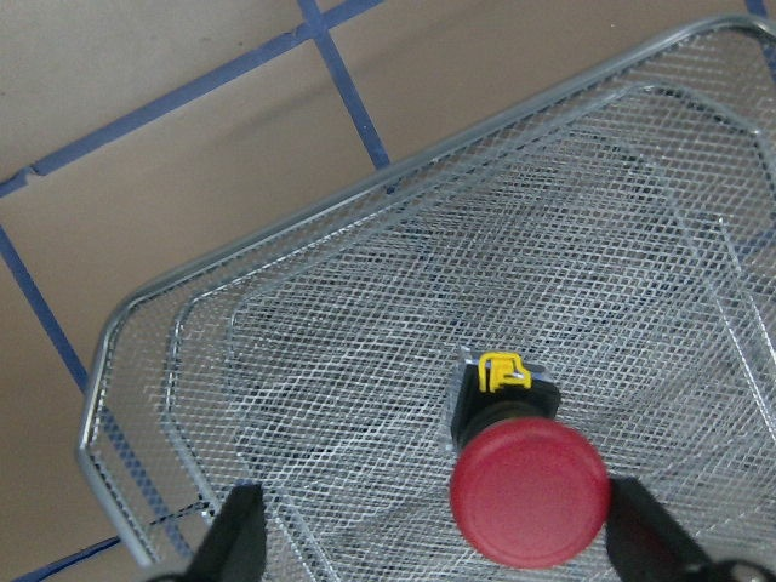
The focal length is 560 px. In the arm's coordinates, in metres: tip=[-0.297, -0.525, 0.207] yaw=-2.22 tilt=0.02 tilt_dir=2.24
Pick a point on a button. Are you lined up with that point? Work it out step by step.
Button: at (528, 491)
Spot straight below the gripper: (411, 347)
Offset right in the picture ≈ 0.022 m
Offset up in the picture ≈ 0.011 m, ignoring height (the point only appears below the landing spot because of the viewpoint)
Picture right, in the arm's axes = (cos(yaw), sin(yaw)) = (cos(-2.22), sin(-2.22)) = (-0.605, -0.797)
Picture up, in the arm's axes = (-sin(yaw), cos(yaw)) = (0.797, -0.605)
Move = offset right × picture right + offset up × picture up = 0.022 × (-0.605, -0.797) + 0.011 × (0.797, -0.605) = (-0.005, -0.024) m
New position = tip + move = (-0.297, -0.525) + (-0.005, -0.024) = (-0.302, -0.549) m
Length of the move = √((-0.005)² + (-0.024)²) = 0.025 m
Lined up (within 0.02 m)? 0.025 ≥ 0.02, so no
